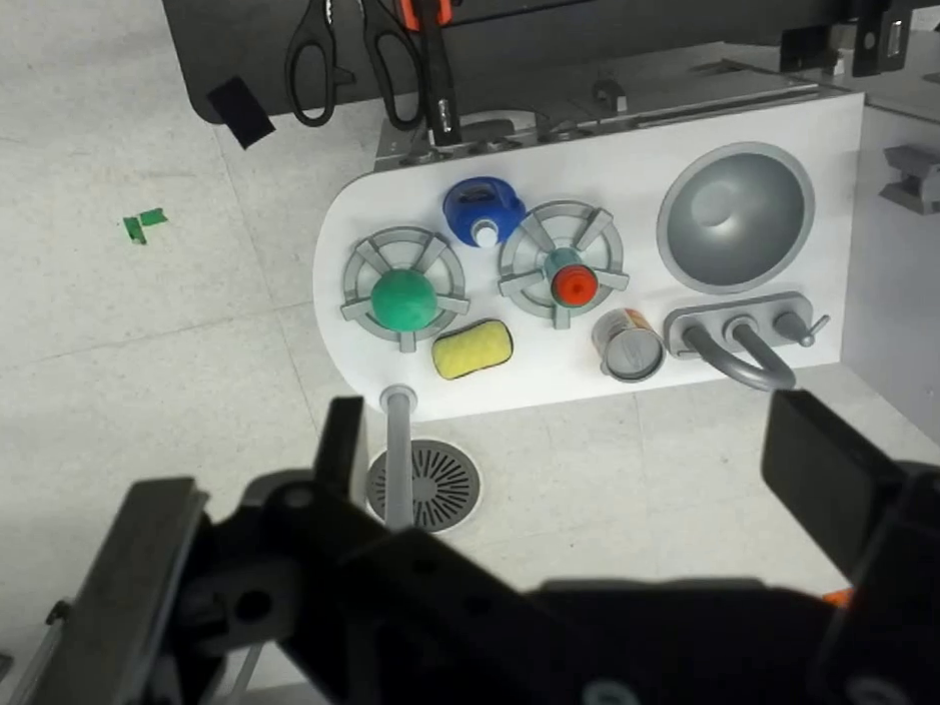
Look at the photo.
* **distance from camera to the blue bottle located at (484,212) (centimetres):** 74.6
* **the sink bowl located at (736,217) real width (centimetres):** 16.8
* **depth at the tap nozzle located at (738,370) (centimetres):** 77.9
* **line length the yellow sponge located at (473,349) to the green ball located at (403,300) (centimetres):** 10.5
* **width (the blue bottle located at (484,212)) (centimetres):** 7.9
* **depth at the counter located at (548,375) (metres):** 0.868
